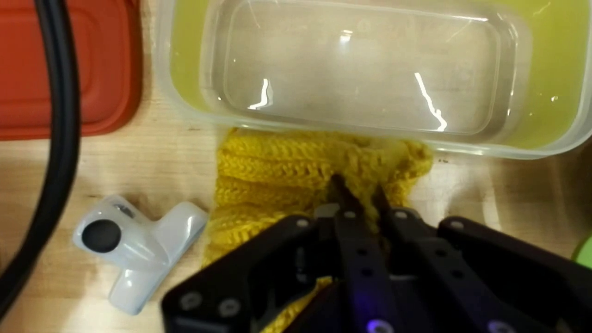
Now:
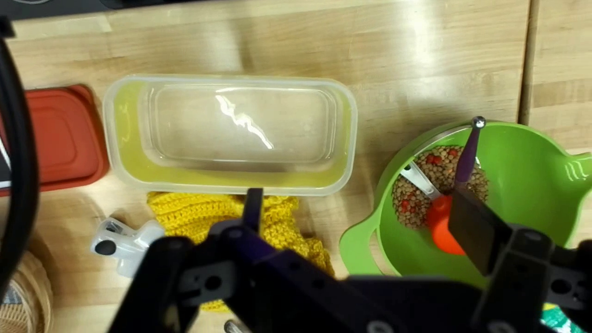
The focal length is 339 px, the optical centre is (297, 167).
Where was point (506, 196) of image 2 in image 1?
out of view
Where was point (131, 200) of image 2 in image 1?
[154, 173]
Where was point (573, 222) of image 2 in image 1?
out of view
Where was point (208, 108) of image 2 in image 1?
[310, 34]
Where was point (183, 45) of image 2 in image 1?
out of view
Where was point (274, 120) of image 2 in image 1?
[411, 60]
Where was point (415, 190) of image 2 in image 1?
out of view
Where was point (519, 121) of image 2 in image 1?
out of view
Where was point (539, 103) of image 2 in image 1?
out of view
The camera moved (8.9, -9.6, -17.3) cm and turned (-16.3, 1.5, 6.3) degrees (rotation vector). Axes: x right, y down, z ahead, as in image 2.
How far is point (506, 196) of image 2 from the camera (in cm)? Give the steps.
In image 1: out of view, so can't triangulate
Depth ≈ 38.7 cm
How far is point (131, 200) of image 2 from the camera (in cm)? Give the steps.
In image 1: (154, 173)
Lens distortion: small
Corrected for the turn = (154, 173) rotated by (16.3, -1.5, -6.3) degrees = (135, 91)
Disparity in y = 91 - 200 = -109 px
Pixels from centre = 91 - 167 = -76 px
Depth = (focal length · move down - pixels from centre · move ahead) / disparity = (339 · (-9.6) - (-76) · (-17.3)) / (-109) = (-3254.4 - 1314.8) / (-109) = -4569.2 / (-109) = 41.9 cm
